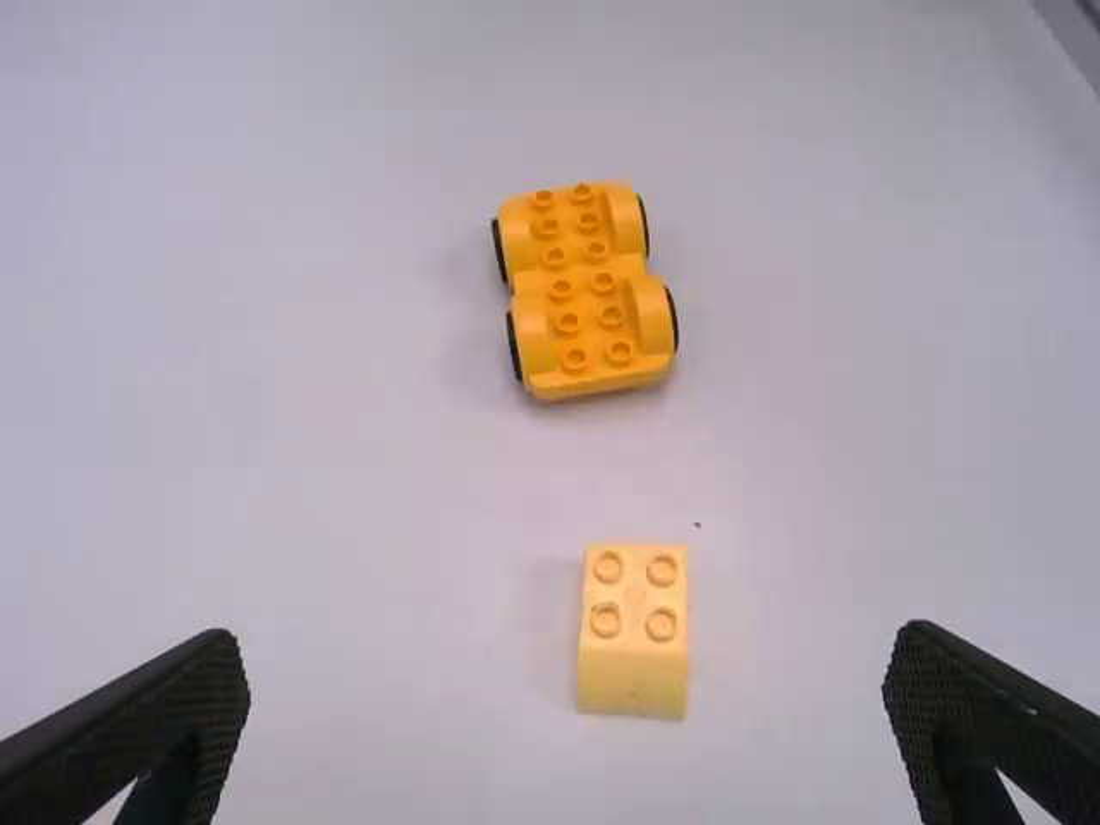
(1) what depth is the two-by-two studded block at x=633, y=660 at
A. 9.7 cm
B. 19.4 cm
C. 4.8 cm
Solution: B
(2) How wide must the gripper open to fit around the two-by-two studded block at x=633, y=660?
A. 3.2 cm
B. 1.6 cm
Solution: A
